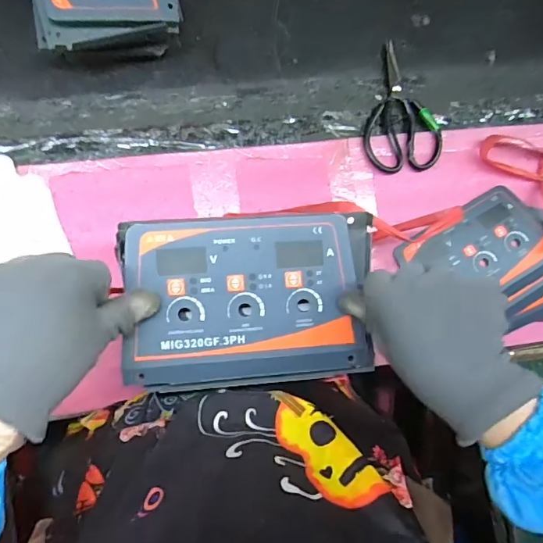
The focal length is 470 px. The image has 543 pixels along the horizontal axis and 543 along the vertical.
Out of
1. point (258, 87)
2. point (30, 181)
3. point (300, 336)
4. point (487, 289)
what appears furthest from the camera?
point (258, 87)

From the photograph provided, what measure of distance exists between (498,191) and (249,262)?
40.6 centimetres

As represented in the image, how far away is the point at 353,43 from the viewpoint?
1.938 ft

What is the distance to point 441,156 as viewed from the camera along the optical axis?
1.951 feet

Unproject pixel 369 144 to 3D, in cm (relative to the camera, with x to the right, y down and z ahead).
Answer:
(12.4, -16.0, 58.8)

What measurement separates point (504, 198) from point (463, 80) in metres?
0.17

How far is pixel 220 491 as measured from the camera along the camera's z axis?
0.27 meters

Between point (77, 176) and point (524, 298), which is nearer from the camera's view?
point (77, 176)

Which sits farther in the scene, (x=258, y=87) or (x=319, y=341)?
(x=258, y=87)

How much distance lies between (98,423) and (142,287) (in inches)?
6.64

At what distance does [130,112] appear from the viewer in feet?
1.81

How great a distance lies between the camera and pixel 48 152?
538 mm

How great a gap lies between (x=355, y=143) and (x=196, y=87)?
20.8 centimetres

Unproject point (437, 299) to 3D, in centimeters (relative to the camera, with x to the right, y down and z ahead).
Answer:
(11.3, 1.9, 32.1)

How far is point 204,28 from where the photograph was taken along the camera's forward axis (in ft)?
1.84

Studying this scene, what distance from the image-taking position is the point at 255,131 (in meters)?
0.57

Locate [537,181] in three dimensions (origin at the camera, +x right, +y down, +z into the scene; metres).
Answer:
(0.353, -0.119, 0.620)

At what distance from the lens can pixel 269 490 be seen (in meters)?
0.27

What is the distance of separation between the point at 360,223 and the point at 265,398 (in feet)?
0.55

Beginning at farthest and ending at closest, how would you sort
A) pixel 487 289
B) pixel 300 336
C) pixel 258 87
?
pixel 258 87 > pixel 300 336 > pixel 487 289

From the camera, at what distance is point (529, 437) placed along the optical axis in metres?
0.29

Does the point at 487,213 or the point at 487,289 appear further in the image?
the point at 487,213

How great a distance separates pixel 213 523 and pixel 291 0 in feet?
1.90
